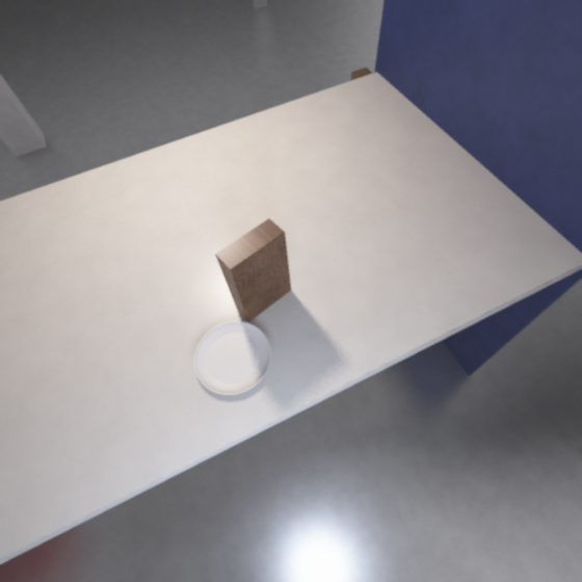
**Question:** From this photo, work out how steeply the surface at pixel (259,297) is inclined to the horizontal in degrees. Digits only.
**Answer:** 90

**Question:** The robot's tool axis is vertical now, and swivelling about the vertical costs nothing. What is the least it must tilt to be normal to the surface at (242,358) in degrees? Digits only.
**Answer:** 0

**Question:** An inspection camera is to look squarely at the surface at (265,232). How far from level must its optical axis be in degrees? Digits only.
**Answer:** 90

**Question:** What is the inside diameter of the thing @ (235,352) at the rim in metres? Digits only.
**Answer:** 0.137

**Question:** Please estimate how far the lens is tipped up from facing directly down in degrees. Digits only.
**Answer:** 31

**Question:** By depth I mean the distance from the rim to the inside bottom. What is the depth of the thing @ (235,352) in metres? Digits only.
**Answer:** 0.008

